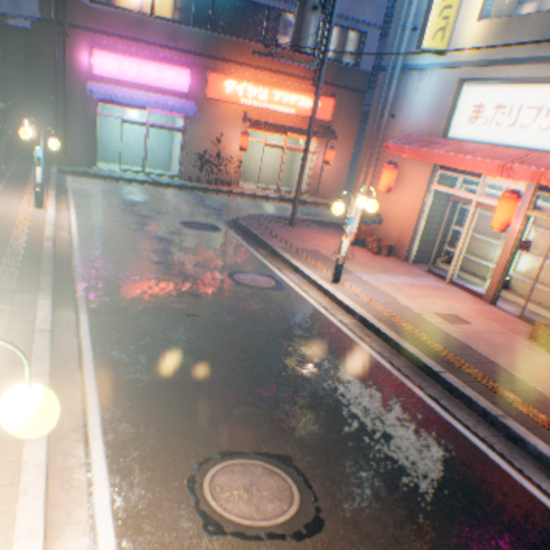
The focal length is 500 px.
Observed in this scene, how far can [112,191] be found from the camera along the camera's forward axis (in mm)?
21413

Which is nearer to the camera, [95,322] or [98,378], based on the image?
[98,378]

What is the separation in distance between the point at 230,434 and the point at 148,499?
1560 millimetres

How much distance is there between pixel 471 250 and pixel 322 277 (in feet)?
20.8

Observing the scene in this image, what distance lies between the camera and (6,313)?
25.2 ft

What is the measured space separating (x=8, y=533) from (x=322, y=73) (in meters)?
17.5

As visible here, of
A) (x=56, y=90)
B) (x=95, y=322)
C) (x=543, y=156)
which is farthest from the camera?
(x=56, y=90)

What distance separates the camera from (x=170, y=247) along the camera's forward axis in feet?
46.9

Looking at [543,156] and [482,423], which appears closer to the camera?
[482,423]

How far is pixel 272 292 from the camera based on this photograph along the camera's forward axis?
39.3ft

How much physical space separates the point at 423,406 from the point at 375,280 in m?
6.64

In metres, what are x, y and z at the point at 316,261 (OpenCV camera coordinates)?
(1.17, -0.26, 14.88)

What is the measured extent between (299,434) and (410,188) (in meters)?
12.6

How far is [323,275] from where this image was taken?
13539 mm

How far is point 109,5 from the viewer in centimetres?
2447

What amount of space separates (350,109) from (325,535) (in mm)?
27589

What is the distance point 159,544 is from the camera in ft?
13.4

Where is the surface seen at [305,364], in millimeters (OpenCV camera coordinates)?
(505, 1572, 8399)

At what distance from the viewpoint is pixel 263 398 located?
699cm

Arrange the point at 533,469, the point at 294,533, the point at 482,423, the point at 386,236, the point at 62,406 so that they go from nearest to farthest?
1. the point at 294,533
2. the point at 62,406
3. the point at 533,469
4. the point at 482,423
5. the point at 386,236

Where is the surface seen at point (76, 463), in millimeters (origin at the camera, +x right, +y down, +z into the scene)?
(-2098, 1998, 4885)

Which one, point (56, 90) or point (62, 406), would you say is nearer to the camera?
point (62, 406)

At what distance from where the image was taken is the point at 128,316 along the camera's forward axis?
8993mm
